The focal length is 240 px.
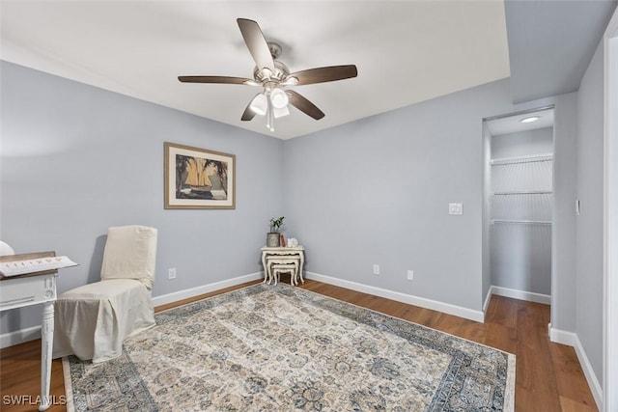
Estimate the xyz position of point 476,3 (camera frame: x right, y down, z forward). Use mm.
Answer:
(1010, -1222, 1462)

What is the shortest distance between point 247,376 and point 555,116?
3.26m

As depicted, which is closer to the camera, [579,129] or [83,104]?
[579,129]

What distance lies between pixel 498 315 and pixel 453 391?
62.2 inches

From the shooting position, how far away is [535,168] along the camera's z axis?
10.1 ft

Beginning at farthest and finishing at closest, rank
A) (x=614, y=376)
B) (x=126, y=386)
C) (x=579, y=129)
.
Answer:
(x=579, y=129) → (x=126, y=386) → (x=614, y=376)

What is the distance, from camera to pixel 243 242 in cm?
376

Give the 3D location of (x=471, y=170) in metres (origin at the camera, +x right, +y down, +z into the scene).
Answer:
(1.67, -0.37, 2.49)

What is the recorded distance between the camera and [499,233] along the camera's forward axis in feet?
10.9

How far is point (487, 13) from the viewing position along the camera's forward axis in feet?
5.01

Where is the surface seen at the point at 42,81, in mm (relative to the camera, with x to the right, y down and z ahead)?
(-2409, -1124, 2189)

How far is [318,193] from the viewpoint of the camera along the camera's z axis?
3869mm

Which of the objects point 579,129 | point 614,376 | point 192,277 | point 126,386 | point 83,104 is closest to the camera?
point 614,376

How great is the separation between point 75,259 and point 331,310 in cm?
262

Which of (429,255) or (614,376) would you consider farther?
(429,255)

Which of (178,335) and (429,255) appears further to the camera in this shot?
(429,255)

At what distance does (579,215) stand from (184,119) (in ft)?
13.3

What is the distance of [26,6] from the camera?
151cm

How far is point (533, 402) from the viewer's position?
144cm

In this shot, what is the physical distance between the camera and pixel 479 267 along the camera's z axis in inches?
96.5

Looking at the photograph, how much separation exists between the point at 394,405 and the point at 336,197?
2.58 metres

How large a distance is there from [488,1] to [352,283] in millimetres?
3097

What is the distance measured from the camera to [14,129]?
206 cm
